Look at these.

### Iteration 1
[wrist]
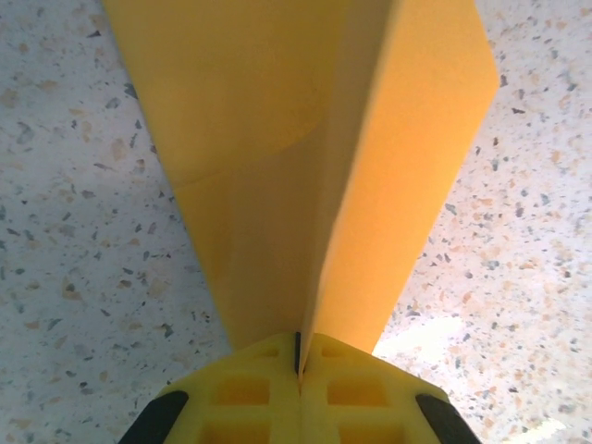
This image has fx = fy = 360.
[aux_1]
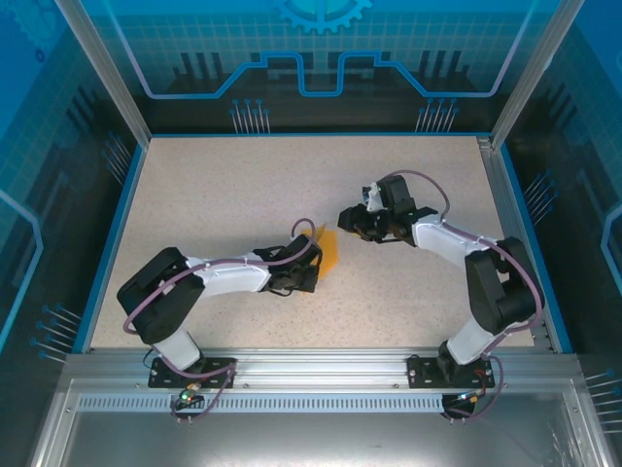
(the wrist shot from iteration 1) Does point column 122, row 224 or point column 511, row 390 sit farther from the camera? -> Point column 511, row 390.

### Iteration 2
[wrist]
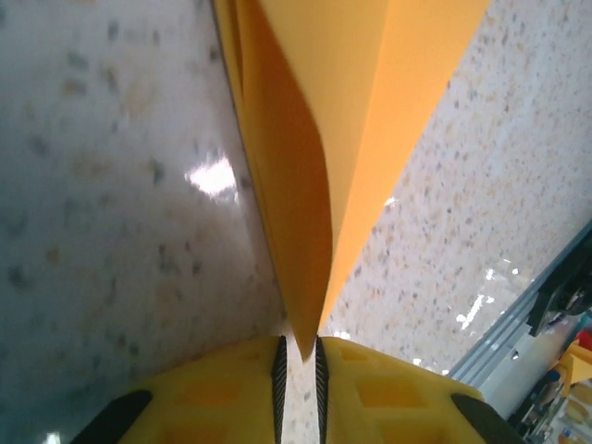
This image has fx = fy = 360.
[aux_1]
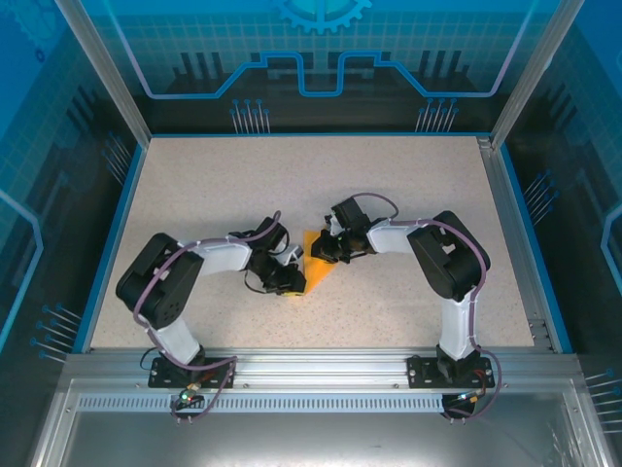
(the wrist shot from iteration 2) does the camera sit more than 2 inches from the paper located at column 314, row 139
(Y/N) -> Y.
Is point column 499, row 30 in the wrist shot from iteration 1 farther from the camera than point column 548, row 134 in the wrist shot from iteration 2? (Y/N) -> N.
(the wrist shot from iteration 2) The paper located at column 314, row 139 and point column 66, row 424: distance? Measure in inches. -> Approximately 2.8 inches.
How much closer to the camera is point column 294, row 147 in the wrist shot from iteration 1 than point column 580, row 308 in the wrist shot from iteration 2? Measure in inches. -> 9.1 inches.
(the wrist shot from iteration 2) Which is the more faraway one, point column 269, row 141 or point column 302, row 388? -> Point column 302, row 388.
